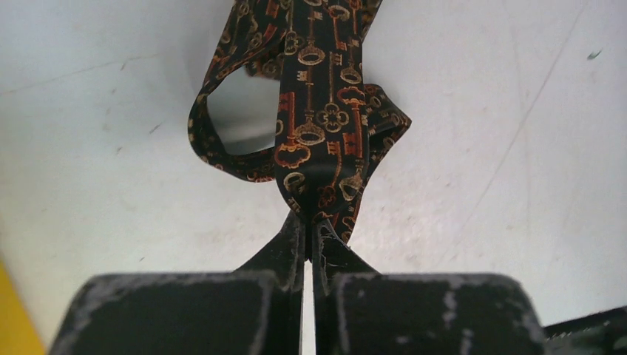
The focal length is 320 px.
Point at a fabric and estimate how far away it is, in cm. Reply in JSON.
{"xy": [293, 38], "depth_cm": 13.2}
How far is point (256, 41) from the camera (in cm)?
17.3
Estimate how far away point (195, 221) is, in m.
0.253
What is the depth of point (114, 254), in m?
0.250
